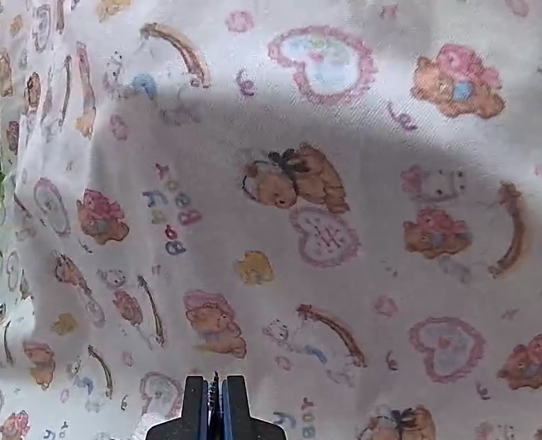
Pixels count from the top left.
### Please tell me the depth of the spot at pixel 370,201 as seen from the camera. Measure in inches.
5.2 in

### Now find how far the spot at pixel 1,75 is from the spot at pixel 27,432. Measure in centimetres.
29.9 cm

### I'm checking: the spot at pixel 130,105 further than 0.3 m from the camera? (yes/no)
no

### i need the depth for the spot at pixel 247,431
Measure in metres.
0.086 m

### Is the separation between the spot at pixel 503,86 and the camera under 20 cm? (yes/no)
yes

